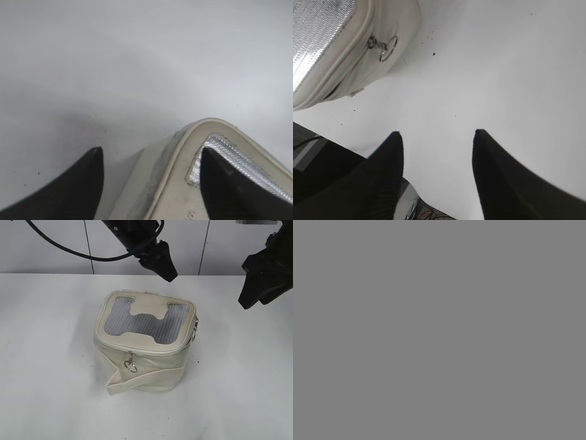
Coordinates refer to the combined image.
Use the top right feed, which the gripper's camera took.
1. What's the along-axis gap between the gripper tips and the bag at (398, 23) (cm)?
Close to 15.7 cm.
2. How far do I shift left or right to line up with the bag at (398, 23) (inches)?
Maybe 1.5 in left.
